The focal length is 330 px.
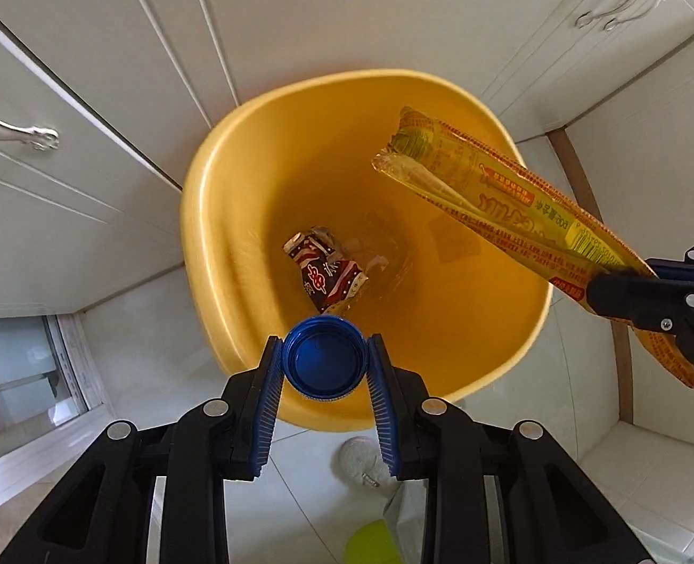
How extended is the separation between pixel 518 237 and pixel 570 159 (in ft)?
2.835

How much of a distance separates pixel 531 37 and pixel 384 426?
32.0 centimetres

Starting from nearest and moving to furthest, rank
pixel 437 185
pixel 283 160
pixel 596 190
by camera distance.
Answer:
1. pixel 437 185
2. pixel 283 160
3. pixel 596 190

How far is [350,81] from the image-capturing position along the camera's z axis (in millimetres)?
182

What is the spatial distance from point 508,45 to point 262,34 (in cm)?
21.9

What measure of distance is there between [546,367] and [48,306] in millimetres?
1107

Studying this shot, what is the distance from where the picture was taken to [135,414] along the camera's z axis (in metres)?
0.590

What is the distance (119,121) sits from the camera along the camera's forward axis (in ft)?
0.476

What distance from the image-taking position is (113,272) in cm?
42.6

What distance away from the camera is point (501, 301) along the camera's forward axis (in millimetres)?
228

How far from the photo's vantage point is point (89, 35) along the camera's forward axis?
0.076m

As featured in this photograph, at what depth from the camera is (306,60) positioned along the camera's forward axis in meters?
0.171

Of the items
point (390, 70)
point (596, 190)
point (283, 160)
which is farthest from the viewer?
point (596, 190)

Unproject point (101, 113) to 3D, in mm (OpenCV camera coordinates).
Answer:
(-139, -95, 129)

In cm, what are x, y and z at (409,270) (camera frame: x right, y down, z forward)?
(6.9, -1.2, 35.7)

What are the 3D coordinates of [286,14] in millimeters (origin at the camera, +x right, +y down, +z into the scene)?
(-29, -137, 125)

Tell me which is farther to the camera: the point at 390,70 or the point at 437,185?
the point at 390,70

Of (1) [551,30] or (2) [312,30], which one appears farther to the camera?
(1) [551,30]

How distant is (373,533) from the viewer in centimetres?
60.7

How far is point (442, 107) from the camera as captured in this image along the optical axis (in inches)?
8.10

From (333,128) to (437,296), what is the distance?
18.2cm

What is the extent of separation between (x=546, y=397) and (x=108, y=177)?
0.964 metres

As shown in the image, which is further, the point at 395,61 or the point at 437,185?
the point at 395,61
